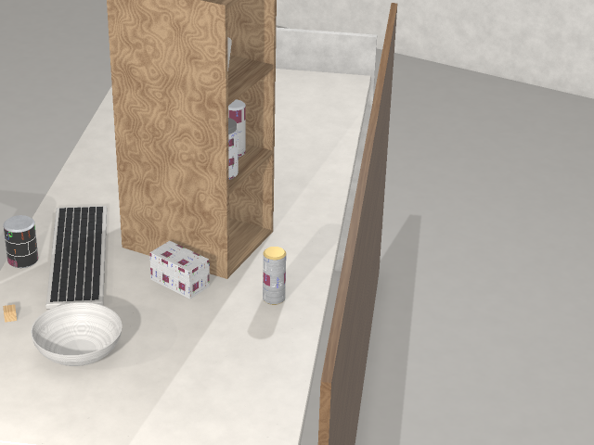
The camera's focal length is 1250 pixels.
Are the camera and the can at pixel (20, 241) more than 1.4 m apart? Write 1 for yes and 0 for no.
1
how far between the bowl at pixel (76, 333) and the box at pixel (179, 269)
0.28 m.
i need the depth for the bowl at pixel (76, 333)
2.79 m.
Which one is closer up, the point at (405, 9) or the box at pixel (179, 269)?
The box at pixel (179, 269).
